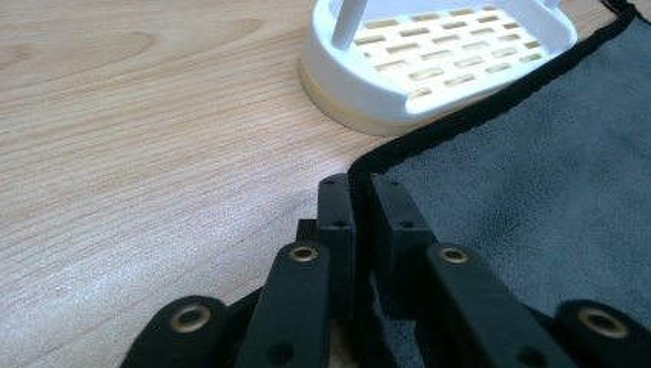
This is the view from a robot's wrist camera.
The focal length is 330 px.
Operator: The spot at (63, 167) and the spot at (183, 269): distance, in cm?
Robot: 5.0 centimeters
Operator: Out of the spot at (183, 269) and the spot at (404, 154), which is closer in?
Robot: the spot at (183, 269)
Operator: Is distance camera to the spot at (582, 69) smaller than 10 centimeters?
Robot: no
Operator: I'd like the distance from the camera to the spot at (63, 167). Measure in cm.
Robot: 10.1 centimeters
